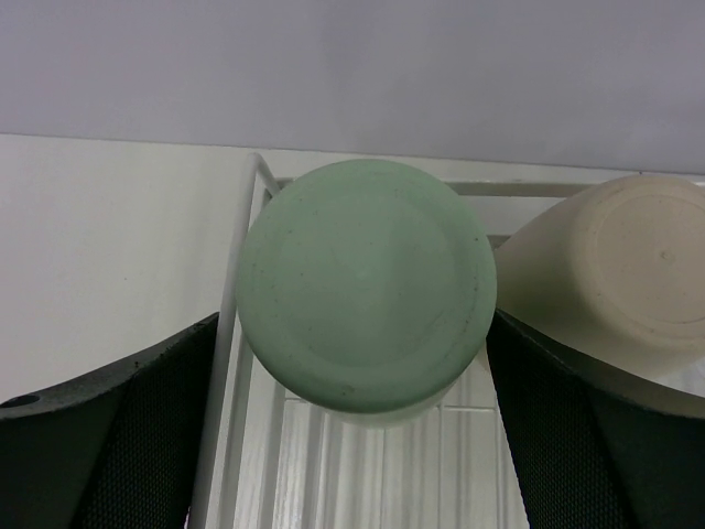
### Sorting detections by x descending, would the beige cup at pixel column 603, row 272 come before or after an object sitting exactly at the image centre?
before

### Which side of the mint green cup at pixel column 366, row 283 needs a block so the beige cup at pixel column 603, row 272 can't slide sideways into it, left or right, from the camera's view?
right

